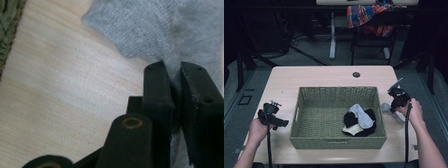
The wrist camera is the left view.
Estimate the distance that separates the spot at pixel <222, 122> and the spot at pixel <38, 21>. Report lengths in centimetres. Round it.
11 centimetres

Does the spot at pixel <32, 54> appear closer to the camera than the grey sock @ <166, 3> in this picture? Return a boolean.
false

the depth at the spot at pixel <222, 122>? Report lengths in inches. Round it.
3 inches

